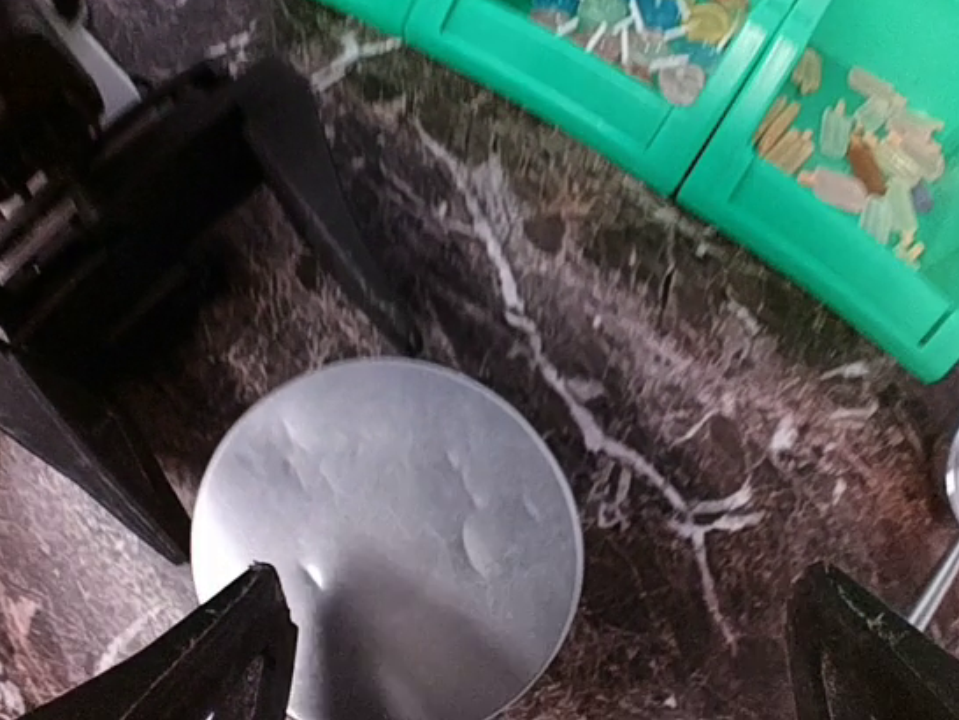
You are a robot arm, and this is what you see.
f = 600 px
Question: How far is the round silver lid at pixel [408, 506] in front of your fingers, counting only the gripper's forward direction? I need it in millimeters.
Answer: Approximately 20mm

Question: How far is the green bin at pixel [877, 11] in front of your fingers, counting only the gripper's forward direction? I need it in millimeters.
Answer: Approximately 226mm

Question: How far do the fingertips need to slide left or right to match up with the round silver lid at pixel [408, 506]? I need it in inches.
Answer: Left 1.0in

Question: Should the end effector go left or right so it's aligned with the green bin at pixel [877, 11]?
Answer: Right

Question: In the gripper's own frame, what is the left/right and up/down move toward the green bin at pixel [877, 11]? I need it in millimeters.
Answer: Right 170mm, up 113mm

